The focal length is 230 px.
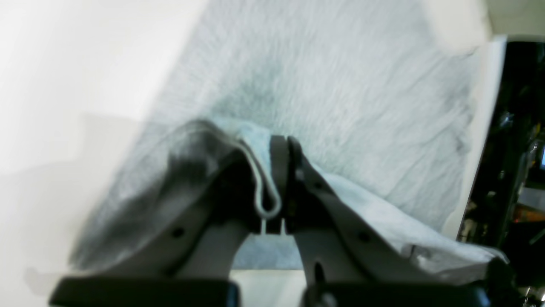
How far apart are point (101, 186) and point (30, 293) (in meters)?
0.062

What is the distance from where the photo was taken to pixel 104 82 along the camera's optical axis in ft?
0.376

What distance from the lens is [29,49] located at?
96 millimetres

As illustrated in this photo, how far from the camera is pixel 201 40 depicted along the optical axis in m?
0.136

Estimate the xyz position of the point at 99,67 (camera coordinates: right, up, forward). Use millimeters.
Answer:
(-87, 43, 112)

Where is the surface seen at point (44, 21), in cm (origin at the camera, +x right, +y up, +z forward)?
(-10.0, 5.8, 9.7)

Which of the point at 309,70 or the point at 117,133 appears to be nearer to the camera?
the point at 117,133

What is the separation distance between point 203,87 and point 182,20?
0.037m

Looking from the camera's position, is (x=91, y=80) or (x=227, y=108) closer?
(x=91, y=80)

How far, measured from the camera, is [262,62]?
6.36 inches

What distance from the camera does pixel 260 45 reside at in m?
0.158

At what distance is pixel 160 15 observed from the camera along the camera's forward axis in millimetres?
122

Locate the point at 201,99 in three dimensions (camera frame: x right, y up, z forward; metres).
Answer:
(-0.047, 0.035, 0.142)

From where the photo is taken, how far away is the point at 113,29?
113 mm

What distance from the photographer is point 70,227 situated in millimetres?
117

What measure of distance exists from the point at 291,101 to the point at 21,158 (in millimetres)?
155

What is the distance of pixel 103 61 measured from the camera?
4.43 inches

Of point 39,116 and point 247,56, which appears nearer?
point 39,116

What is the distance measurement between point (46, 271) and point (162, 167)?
76 millimetres
